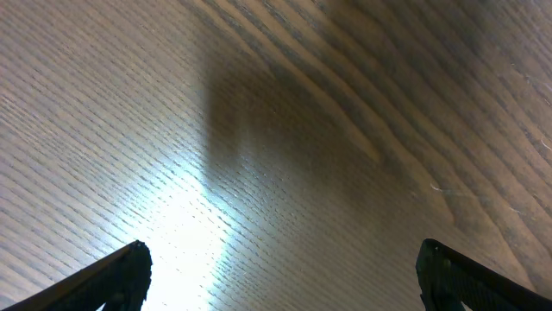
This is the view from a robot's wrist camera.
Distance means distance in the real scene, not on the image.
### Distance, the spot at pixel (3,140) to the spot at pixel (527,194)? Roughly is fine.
approximately 30 centimetres

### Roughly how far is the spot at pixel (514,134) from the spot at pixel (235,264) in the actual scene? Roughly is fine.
approximately 18 centimetres

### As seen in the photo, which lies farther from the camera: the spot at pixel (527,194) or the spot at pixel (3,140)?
the spot at pixel (527,194)

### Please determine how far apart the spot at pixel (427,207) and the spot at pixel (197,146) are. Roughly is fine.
approximately 14 centimetres

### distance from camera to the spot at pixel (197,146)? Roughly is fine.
approximately 15 centimetres

